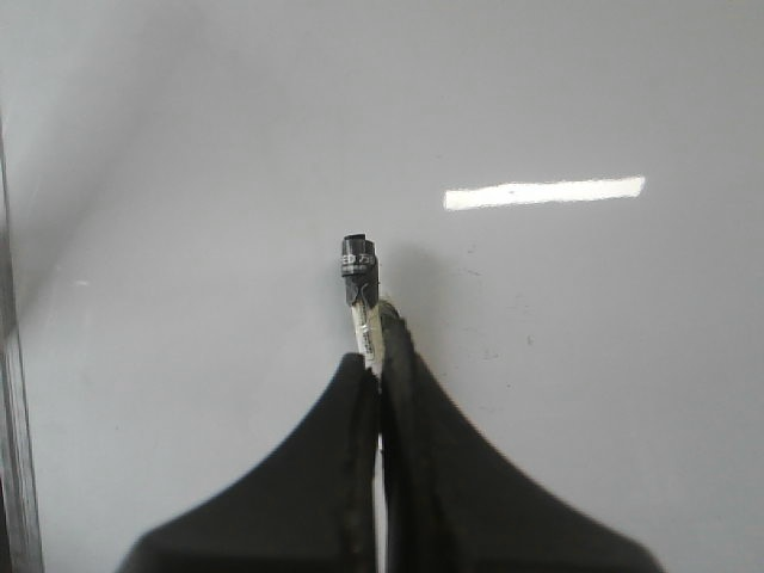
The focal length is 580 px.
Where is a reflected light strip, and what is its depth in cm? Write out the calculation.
Position in the image: (510, 193)
Edge pixels: (443, 199), (644, 184)
Size in pixels = sqrt((644 - 443)^2 + (199 - 184)^2) = 202 px
Real size: about 12.1 cm
Depth = focal length * real size / size in pixels = 580 * 12.1 / 202 = 34.7 cm
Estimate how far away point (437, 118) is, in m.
0.365
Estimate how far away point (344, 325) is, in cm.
37.3
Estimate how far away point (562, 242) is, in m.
0.360
